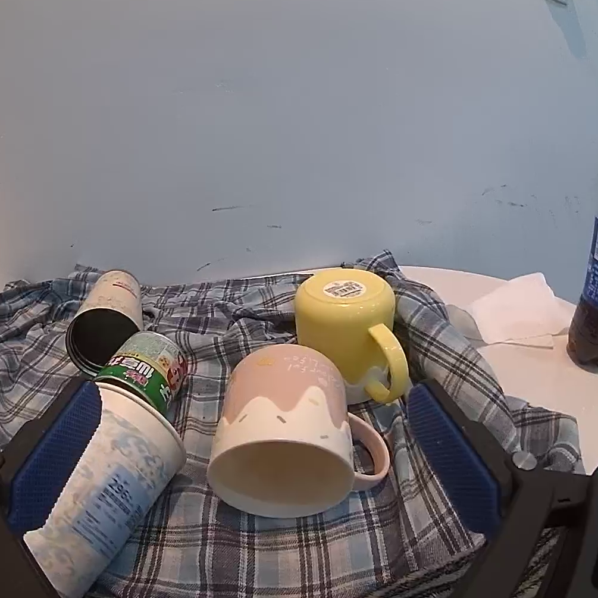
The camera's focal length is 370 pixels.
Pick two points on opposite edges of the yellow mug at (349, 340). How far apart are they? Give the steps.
Real size: about 11.7 cm
Opposite edges: (335, 267), (362, 402)
Apparent size = sqrt((362 - 335)^2 + (402 - 267)^2) = 138 px
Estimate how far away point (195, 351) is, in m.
0.377
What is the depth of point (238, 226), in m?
0.549
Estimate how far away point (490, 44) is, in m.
0.429
